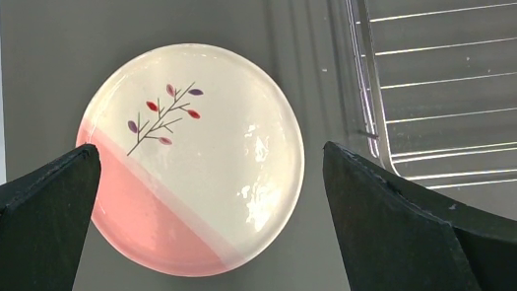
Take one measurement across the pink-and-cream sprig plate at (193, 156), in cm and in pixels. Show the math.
Actual span: about 21.1 cm
Opposite edges: (169, 46), (217, 275)
Apparent span = sqrt((217 - 169)^2 + (275 - 46)^2) = 234 px
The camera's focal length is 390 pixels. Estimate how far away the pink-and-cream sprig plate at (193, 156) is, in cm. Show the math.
Distance from the camera = focal length * actual span / apparent span = 390 * 21.1 / 234 = 35.2 cm
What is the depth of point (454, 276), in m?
0.068
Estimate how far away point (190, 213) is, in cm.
35.2
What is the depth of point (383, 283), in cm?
9.6
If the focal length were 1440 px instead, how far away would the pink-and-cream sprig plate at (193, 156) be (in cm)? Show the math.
Distance from the camera = focal length * actual span / apparent span = 1440 * 21.1 / 234 = 129.8 cm
